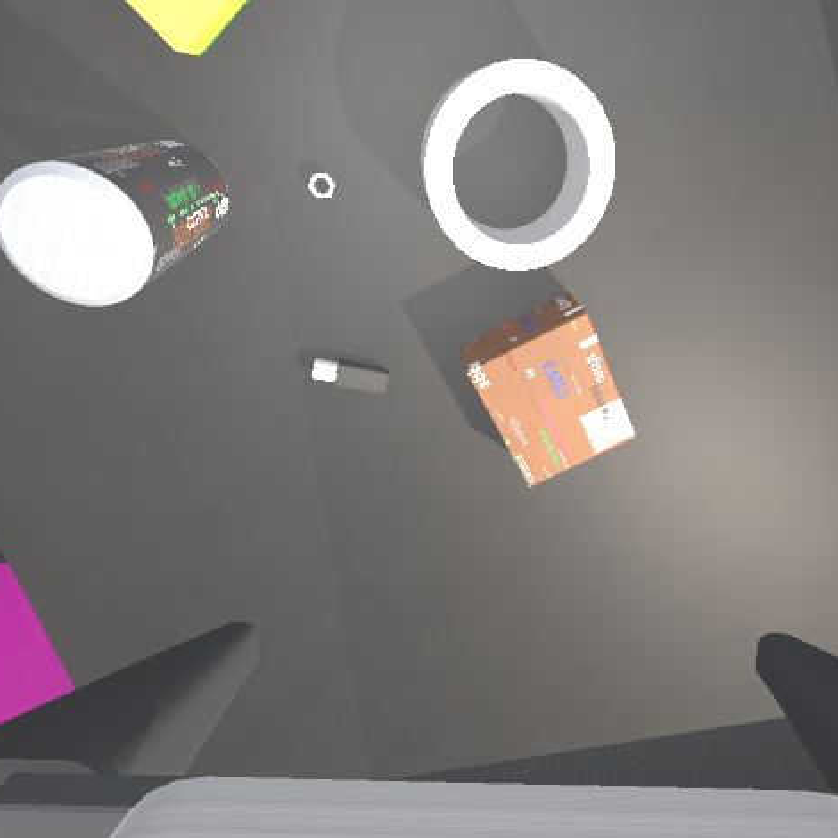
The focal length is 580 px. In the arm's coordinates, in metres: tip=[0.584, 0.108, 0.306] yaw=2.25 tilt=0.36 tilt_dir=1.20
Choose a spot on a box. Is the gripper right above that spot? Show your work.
Box: pixel (548, 389)
Going straight down, the gripper lands at: (427, 277)
Gap right in the image ≈ 0.072 m
Gap up in the image ≈ -0.065 m
Image right, in the arm's axes = (cos(yaw), sin(yaw)) = (cos(2.25), sin(2.25)) = (-0.628, 0.778)
Image up, in the arm's axes = (-sin(yaw), cos(yaw)) = (-0.778, -0.628)
Move = gap right × image right + gap up × image up = 0.072 × (-0.628, 0.778) + (-0.065) × (-0.778, -0.628) = (0.005, 0.097) m
Goal = tip + move = (0.584, 0.108) + (0.005, 0.097) = (0.589, 0.205) m
Length of the move = √(0.005² + 0.097²) = 0.097 m
Lined up (within 0.02 m)? 0.097 ≥ 0.02, so no
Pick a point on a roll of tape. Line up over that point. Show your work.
Roll of tape: pixel (578, 180)
Going straight down, the gripper lands at: (427, 277)
Gap right in the image ≈ 0.089 m
Gap up in the image ≈ 0.061 m
Image right, in the arm's axes = (cos(yaw), sin(yaw)) = (cos(2.25), sin(2.25)) = (-0.628, 0.778)
Image up, in the arm's axes = (-sin(yaw), cos(yaw)) = (-0.778, -0.628)
Move = gap right × image right + gap up × image up = 0.089 × (-0.628, 0.778) + 0.061 × (-0.778, -0.628) = (-0.103, 0.031) m
Goal = tip + move = (0.584, 0.108) + (-0.103, 0.031) = (0.481, 0.139) m
Length of the move = √((-0.103)² + 0.031²) = 0.108 m
Already lined up (within 0.02 m)? 0.108 ≥ 0.02, so no
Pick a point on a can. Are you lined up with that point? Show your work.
Can: pixel (107, 218)
Going straight down, the gripper lands at: (427, 277)
Gap right in the image ≈ -0.123 m
Gap up in the image ≈ 0.062 m
Image right, in the arm's axes = (cos(yaw), sin(yaw)) = (cos(2.25), sin(2.25)) = (-0.628, 0.778)
Image up, in the arm's axes = (-sin(yaw), cos(yaw)) = (-0.778, -0.628)
Move = gap right × image right + gap up × image up = -0.123 × (-0.628, 0.778) + 0.062 × (-0.778, -0.628) = (0.029, -0.135) m
Goal = tip + move = (0.584, 0.108) + (0.029, -0.135) = (0.613, -0.027) m
Length of the move = √(0.029² + (-0.135)²) = 0.138 m
Lined up (within 0.02 m)? 0.138 ≥ 0.02, so no
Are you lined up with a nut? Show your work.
Nut: pixel (320, 193)
Going straight down, the gripper lands at: (427, 277)
Gap right in the image ≈ -0.061 m
Gap up in the image ≈ 0.053 m
Image right, in the arm's axes = (cos(yaw), sin(yaw)) = (cos(2.25), sin(2.25)) = (-0.628, 0.778)
Image up, in the arm's axes = (-sin(yaw), cos(yaw)) = (-0.778, -0.628)
Move = gap right × image right + gap up × image up = -0.061 × (-0.628, 0.778) + 0.053 × (-0.778, -0.628) = (-0.003, -0.081) m
Goal = tip + move = (0.584, 0.108) + (-0.003, -0.081) = (0.581, 0.027) m
Length of the move = √((-0.003)² + (-0.081)²) = 0.081 m
Lined up (within 0.02 m)? 0.081 ≥ 0.02, so no
